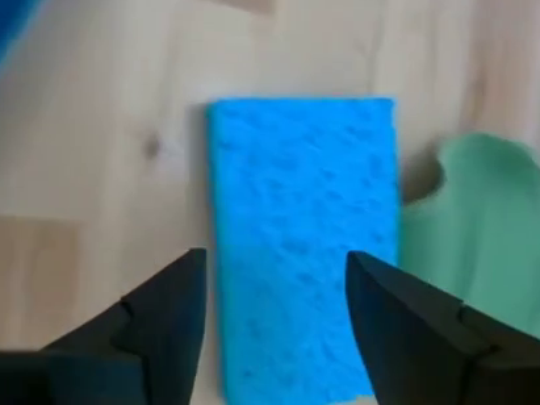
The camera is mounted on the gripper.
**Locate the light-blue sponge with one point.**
(x=306, y=251)

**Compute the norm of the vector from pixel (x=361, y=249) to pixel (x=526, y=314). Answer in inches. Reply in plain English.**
Pixel (x=361, y=249) and pixel (x=526, y=314) sit about 4.3 inches from each other.

